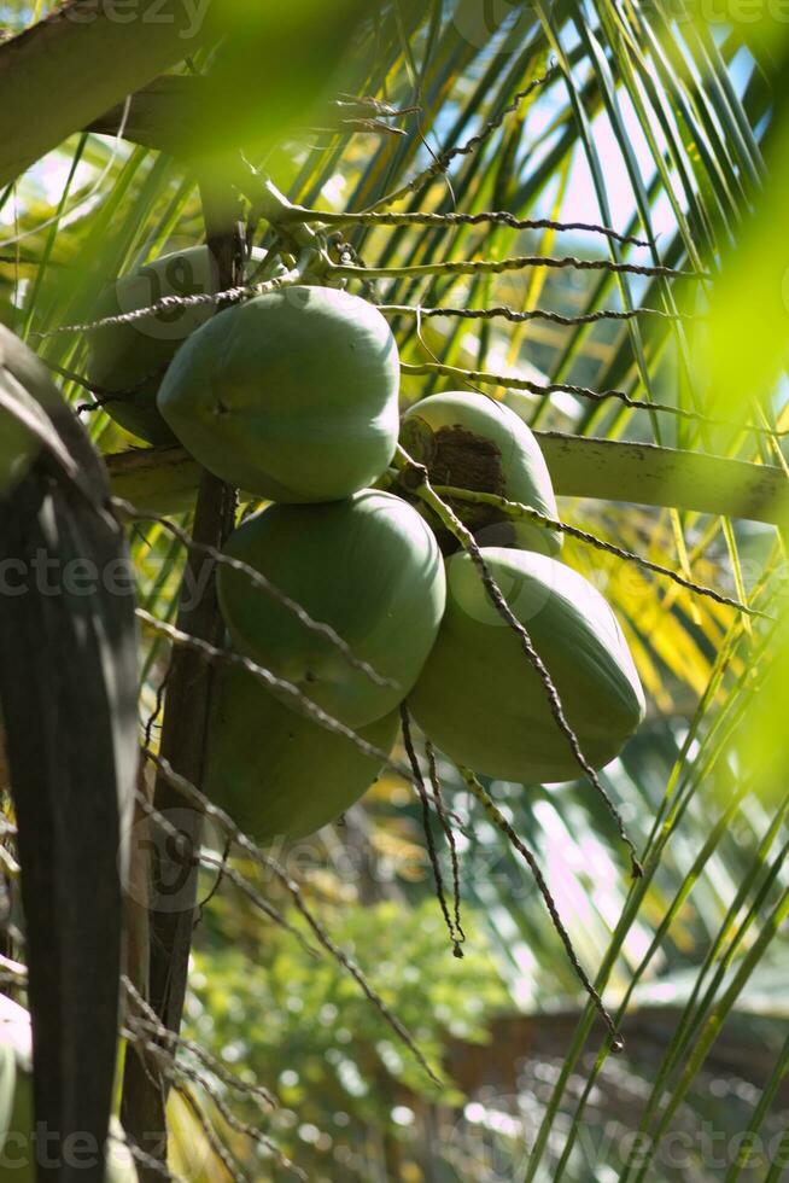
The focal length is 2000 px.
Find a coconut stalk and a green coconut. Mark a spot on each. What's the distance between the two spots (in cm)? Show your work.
Coconut stalk: pixel (186, 761), depth ≈ 177.9 cm
Green coconut: pixel (288, 395), depth ≈ 168.6 cm
Difference in the image plane ≈ 33.0 cm
Depth difference = 177.9 − 168.6 = 9.3 cm
Total distance = √(difference in the image plane² + depth difference²) = √(33.0² + 9.3²) = 34.3 cm
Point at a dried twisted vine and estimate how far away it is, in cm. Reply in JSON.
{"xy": [519, 628], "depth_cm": 166.2}
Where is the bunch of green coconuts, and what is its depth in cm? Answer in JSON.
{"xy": [364, 552], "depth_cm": 174.1}
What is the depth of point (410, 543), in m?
1.774
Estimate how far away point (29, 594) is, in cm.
127.8
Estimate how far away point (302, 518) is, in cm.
176.3
